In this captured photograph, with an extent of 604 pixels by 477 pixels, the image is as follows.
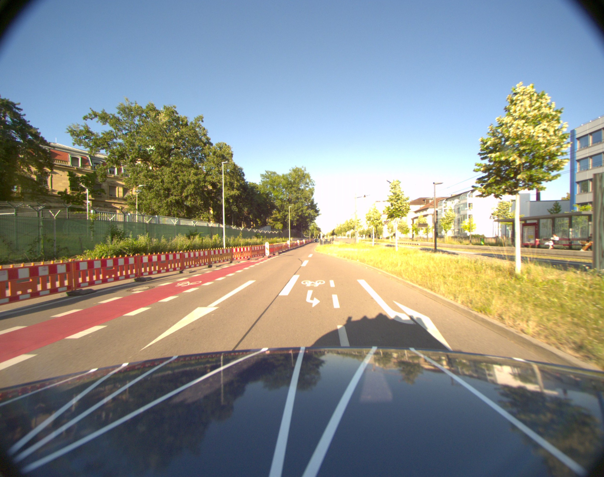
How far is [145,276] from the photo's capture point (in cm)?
914

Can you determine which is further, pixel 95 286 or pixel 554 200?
pixel 554 200

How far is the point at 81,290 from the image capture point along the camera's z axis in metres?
6.93

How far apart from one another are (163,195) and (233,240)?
41.7 feet

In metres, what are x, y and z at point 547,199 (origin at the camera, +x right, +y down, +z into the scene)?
(59.09, -9.85, 51.25)

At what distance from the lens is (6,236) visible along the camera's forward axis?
8.75m

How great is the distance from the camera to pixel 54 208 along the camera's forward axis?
41.8 m

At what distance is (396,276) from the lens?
7794 millimetres

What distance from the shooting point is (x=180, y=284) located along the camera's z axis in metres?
8.52

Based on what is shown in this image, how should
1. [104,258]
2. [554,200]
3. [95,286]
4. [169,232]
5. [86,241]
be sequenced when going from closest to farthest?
[95,286] → [104,258] → [86,241] → [169,232] → [554,200]

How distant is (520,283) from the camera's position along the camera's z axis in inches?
228

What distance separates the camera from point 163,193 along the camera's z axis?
89.1ft

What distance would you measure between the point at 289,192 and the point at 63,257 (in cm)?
5012

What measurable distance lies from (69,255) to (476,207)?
7124 centimetres

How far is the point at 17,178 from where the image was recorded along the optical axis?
97.8ft

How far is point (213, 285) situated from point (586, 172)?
2029 inches

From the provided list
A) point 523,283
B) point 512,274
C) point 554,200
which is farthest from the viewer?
point 554,200

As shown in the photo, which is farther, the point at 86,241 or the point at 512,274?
the point at 86,241

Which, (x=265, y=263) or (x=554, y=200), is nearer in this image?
(x=265, y=263)

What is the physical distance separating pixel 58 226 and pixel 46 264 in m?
1.95

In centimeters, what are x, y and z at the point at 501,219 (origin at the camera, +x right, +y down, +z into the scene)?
(2330, -252, 2491)

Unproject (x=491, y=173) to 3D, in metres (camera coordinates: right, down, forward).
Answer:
(5.67, -2.01, 6.38)

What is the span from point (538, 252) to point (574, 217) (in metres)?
3.92
